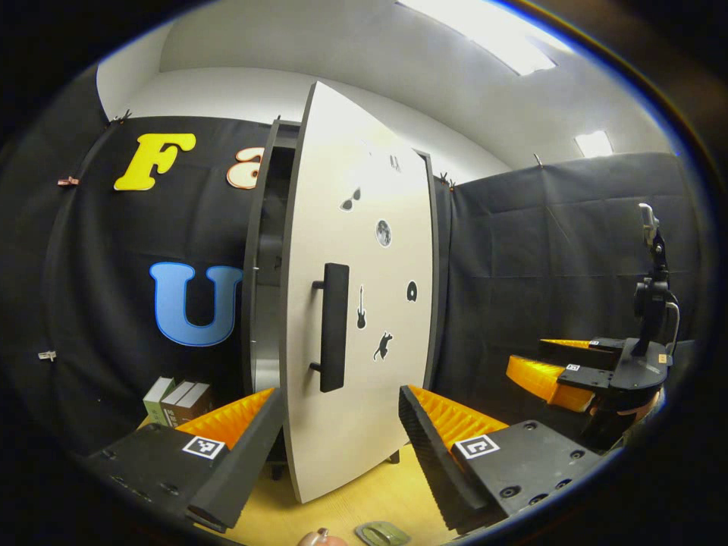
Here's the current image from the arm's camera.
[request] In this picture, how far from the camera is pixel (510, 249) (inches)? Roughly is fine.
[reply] 45 in
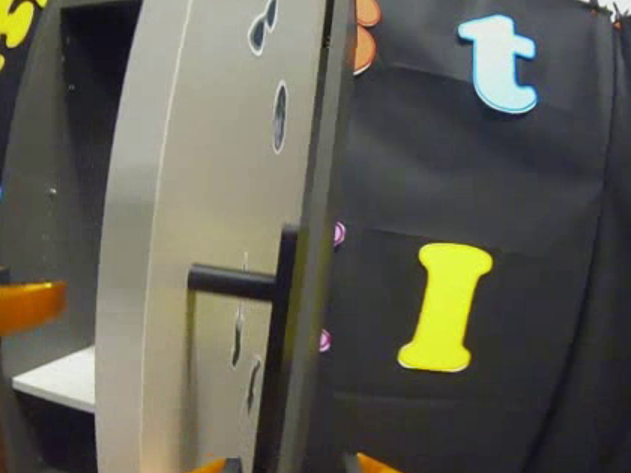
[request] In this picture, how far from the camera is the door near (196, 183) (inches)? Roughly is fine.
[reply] 5 in
